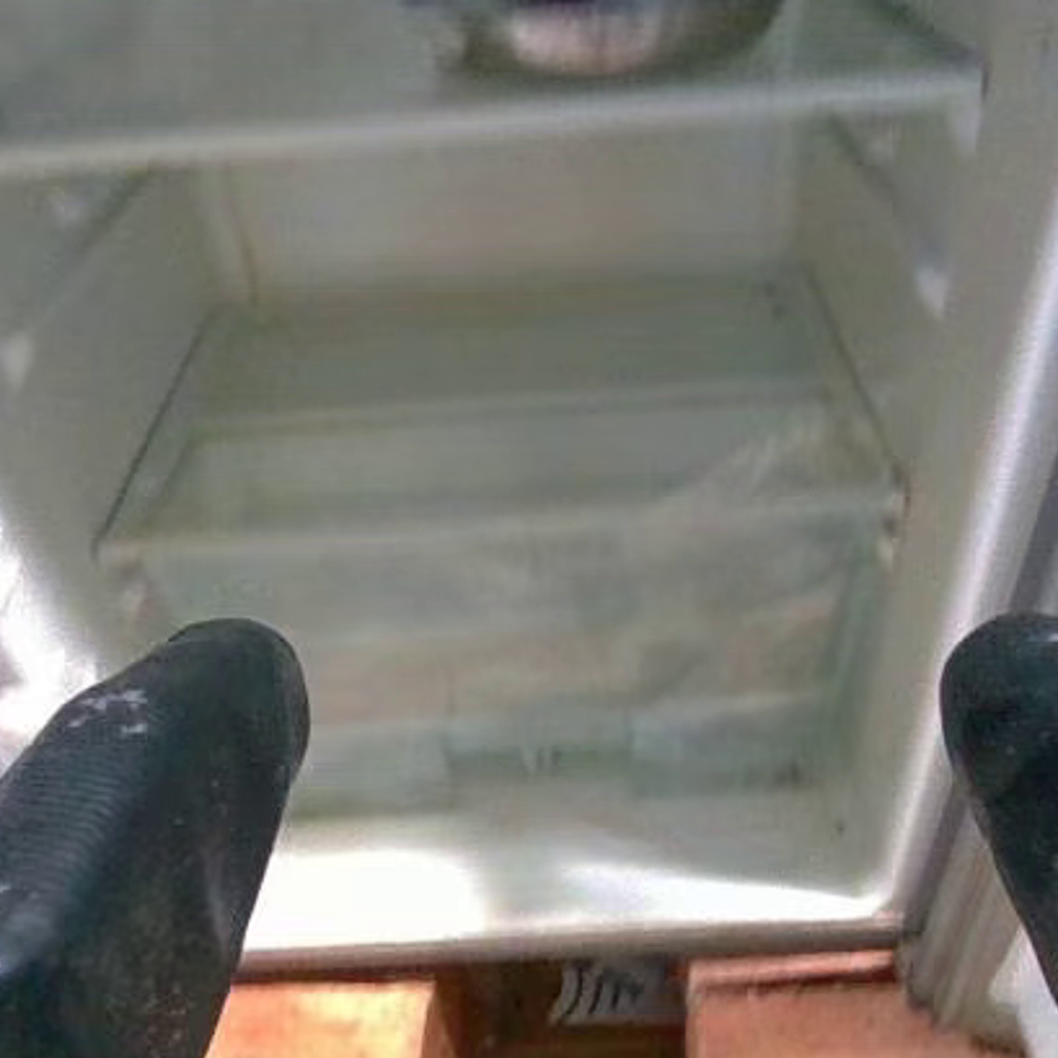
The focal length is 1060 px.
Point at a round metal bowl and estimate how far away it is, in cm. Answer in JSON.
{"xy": [580, 40], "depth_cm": 36.4}
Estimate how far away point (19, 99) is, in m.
0.398
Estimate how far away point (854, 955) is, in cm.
61.8
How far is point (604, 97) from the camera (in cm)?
36.9
